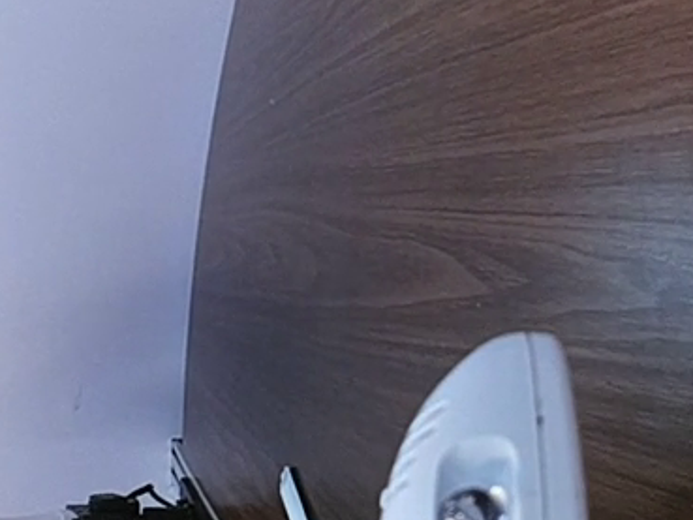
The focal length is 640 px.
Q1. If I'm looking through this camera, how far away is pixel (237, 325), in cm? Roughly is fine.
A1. ~58 cm

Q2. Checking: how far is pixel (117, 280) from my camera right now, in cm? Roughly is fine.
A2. ~82 cm

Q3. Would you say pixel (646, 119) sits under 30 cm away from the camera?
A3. yes

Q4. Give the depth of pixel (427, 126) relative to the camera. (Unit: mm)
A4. ~301 mm

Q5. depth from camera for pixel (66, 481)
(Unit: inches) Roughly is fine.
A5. ~31 in

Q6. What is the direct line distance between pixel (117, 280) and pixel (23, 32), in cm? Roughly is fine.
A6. ~36 cm

